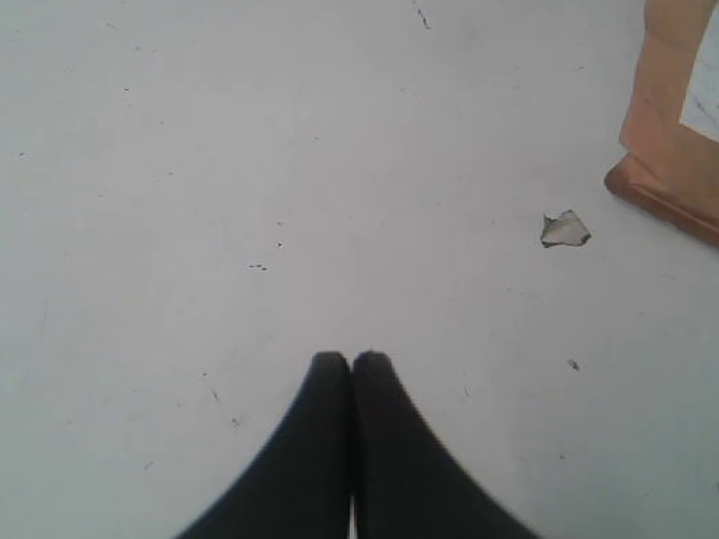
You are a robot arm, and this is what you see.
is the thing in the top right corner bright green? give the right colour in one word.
brown
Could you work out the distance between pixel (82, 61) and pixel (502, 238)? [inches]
Just about 14 inches.
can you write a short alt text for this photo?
a dark gripper points at a scuffed pale surface, with a brown object with a white patch at the upper right.
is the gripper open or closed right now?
closed, or very nearly
